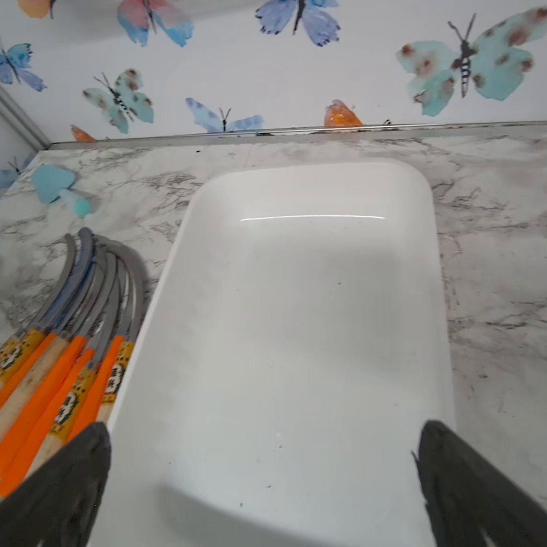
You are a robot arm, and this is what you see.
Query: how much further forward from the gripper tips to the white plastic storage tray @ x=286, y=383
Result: About 6.3 inches.
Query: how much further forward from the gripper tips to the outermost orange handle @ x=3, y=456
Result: About 5.8 inches.
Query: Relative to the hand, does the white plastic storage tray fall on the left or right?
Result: Right.
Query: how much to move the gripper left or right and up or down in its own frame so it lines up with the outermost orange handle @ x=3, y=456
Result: Left 10.3 inches, down 9.1 inches.
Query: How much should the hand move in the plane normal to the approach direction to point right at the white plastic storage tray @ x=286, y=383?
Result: Right 1.1 inches, down 5.8 inches.
